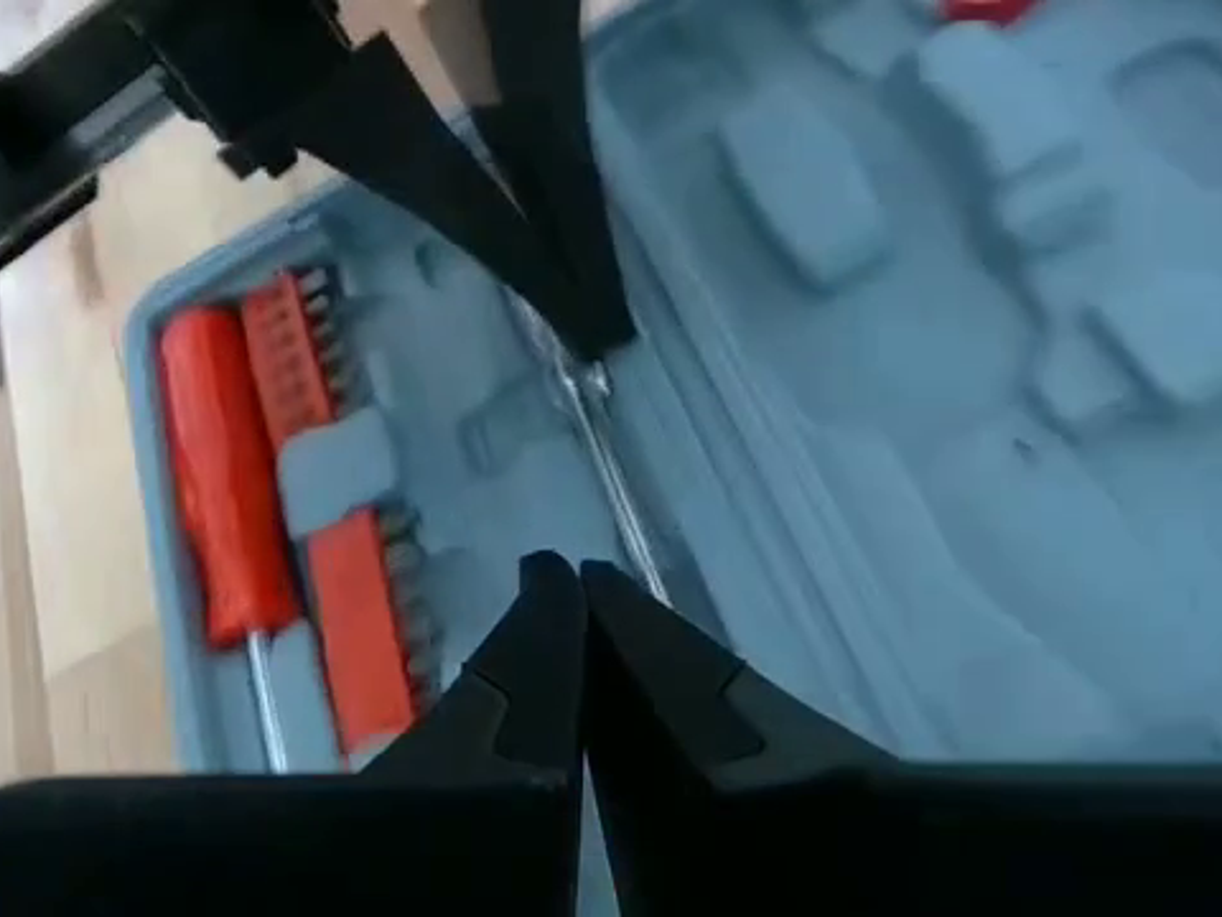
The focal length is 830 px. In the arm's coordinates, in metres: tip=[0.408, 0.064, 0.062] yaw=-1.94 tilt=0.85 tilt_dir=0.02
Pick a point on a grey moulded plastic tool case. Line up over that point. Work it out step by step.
Grey moulded plastic tool case: pixel (973, 225)
Spot straight below the gripper: (686, 672)
Offset right in the picture ≈ 0.068 m
Offset up in the picture ≈ 0.085 m
Picture right, in the arm's axes = (cos(yaw), sin(yaw)) = (cos(-1.94), sin(-1.94)) = (-0.361, -0.933)
Picture up, in the arm's axes = (-sin(yaw), cos(yaw)) = (0.933, -0.361)
Move = offset right · picture right + offset up · picture up = 0.068 · (-0.361, -0.933) + 0.085 · (0.933, -0.361) = (0.055, -0.094) m
Goal = tip + move = (0.408, 0.064) + (0.055, -0.094) = (0.463, -0.030) m
Distance to move = √(0.055² + (-0.094)²) = 0.109 m
Already lined up (within 0.02 m)? 0.109 ≥ 0.02, so no
